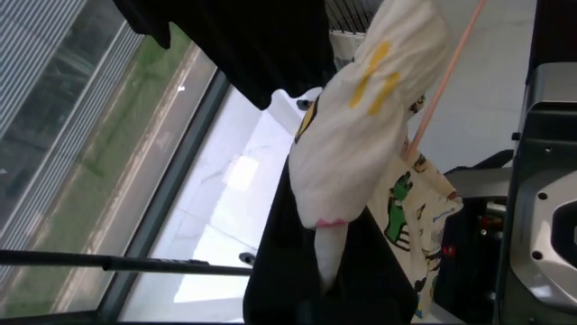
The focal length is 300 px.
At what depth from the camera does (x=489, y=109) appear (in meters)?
1.166

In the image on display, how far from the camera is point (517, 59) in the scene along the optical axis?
1179 mm

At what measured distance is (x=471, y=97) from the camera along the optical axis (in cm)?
121.5

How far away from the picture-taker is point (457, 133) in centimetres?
119.7

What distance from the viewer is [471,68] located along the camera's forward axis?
1.257m

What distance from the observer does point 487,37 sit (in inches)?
49.86
